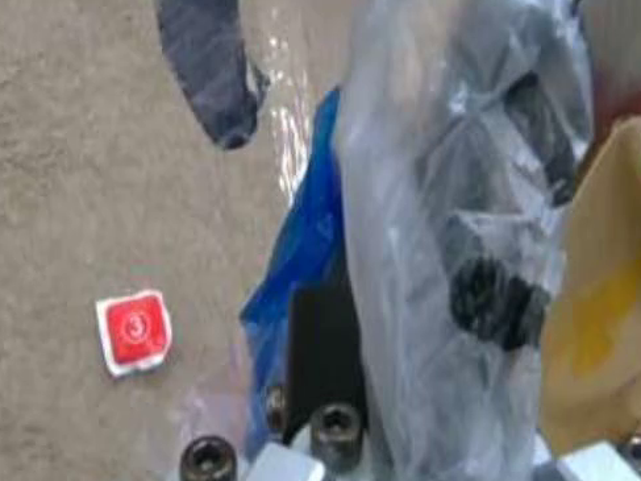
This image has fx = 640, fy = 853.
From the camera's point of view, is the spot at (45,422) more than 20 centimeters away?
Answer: Yes
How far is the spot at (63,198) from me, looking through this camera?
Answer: It's roughly 48.4 centimeters from the lens.
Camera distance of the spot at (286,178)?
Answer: Its depth is about 54.4 centimeters.
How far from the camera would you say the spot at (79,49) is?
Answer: Roughly 53.7 centimeters from the viewpoint.
